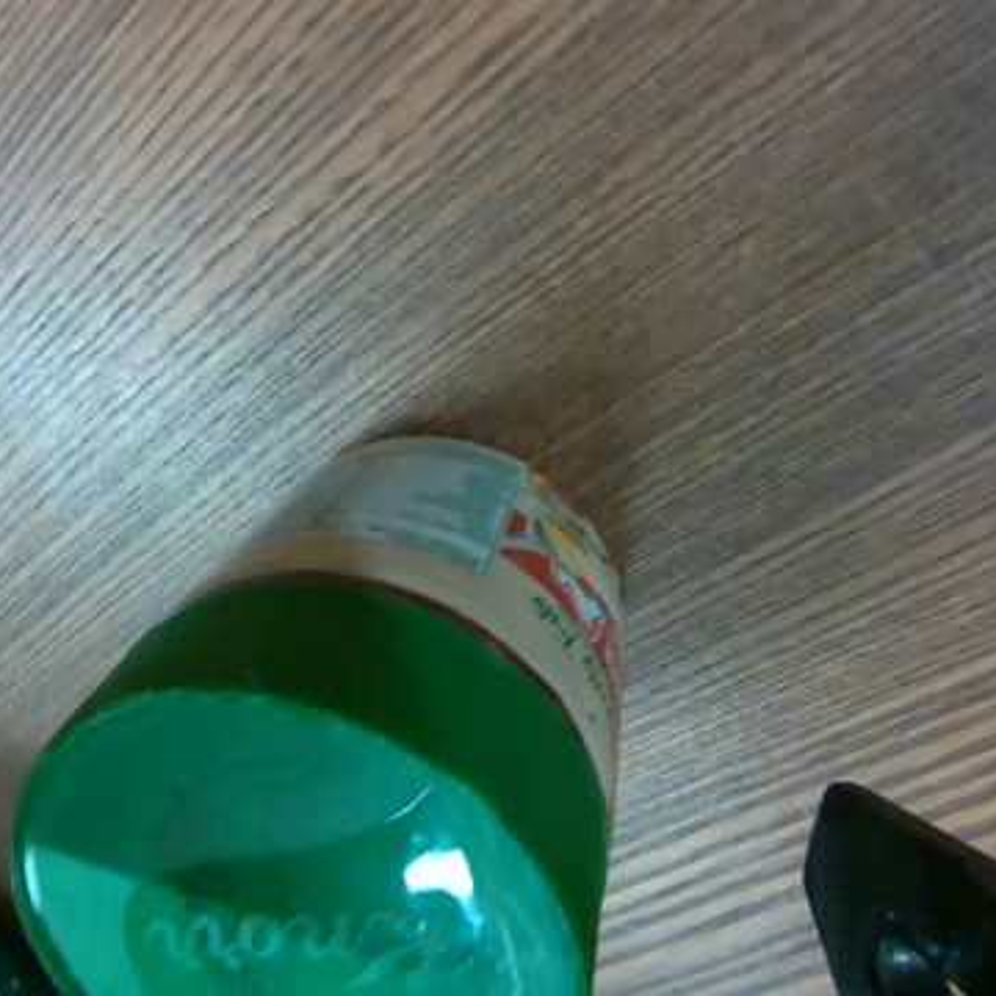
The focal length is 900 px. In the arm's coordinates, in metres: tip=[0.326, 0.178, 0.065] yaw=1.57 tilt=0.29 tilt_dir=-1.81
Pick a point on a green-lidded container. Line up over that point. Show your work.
Green-lidded container: pixel (314, 817)
Where the gripper would land: (373, 825)
Gap right in the picture ≈ -0.004 m
Gap up in the picture ≈ 0.006 m
Picture right, in the arm's axes = (cos(yaw), sin(yaw)) = (cos(1.57), sin(1.57)) = (0.001, 1.000)
Picture up, in the arm's axes = (-sin(yaw), cos(yaw)) = (-1.000, 0.001)
Move = gap right × picture right + gap up × picture up = -0.004 × (0.001, 1.000) + 0.006 × (-1.000, 0.001) = (-0.006, -0.004) m
New position = tip + move = (0.326, 0.178) + (-0.006, -0.004) = (0.320, 0.174) m
Distance to move = √((-0.006)² + (-0.004)²) = 0.007 m
Already lined up (within 0.02 m)? 0.007 < 0.02, so yes
